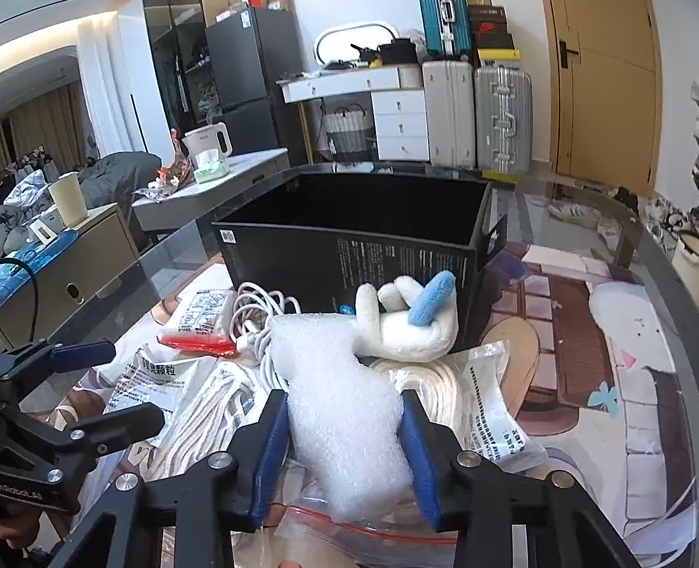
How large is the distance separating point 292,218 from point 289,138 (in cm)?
225.7

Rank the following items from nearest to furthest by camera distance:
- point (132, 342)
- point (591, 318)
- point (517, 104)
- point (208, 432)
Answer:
1. point (208, 432)
2. point (591, 318)
3. point (132, 342)
4. point (517, 104)

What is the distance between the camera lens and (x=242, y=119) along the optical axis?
2.174 metres

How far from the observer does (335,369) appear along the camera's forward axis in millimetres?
123

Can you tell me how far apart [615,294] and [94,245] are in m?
0.913

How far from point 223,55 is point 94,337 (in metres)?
2.539

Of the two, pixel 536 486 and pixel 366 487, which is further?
pixel 366 487

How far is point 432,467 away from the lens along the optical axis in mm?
72

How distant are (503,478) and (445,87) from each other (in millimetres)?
2022

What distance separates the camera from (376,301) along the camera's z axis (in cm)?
16.2

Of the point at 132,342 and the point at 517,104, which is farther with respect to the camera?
the point at 517,104

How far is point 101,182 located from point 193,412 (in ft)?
6.645

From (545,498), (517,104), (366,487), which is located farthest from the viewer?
(517,104)

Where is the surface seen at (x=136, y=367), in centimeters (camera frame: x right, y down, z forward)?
(-15.2, 5.5, 18.8)

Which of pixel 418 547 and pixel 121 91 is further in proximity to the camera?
pixel 121 91

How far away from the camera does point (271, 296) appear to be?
0.214 m

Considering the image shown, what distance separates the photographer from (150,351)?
0.663 feet

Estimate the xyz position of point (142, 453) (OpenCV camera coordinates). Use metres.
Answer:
(-0.125, 0.097, 0.144)

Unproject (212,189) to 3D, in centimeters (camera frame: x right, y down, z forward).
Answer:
(-48.9, -35.1, 105.9)

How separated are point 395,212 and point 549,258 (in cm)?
15.4

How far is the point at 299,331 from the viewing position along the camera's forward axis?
145 mm

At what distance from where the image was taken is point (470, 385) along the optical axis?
0.148m

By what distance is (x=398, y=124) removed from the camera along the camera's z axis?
1870mm
